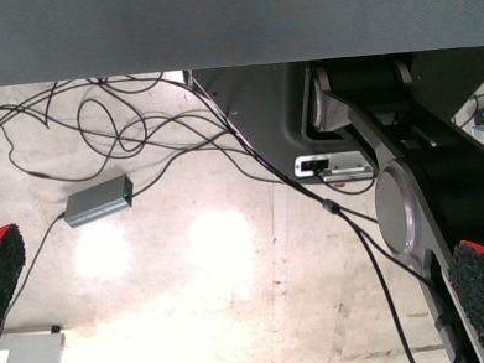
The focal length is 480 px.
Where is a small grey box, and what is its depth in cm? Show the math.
Location: (107, 198)
Opposite edges: (66, 213), (131, 189)
Apparent size = √((131 - 66)² + (213 - 189)²) = 69 px
True size ≈ 21.2 cm
Distance = focal length · true size / apparent size = 480 · 21.2 / 69 = 147.5 cm
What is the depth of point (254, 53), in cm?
22.6
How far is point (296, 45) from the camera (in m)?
0.224
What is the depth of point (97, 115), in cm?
129.8
